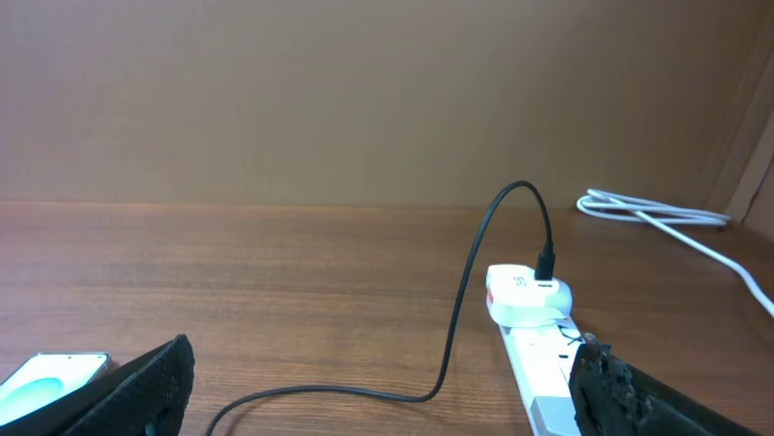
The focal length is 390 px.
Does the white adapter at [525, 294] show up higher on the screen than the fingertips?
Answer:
Yes
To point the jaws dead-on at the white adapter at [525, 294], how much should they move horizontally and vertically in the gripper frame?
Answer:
Right by 122 millimetres, down by 131 millimetres
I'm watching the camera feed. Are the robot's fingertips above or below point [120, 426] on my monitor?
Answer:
Above
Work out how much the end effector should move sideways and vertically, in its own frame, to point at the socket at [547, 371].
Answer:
Right by 126 millimetres, down by 162 millimetres
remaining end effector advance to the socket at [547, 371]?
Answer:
154 millimetres
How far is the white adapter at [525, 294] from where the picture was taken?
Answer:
340 millimetres
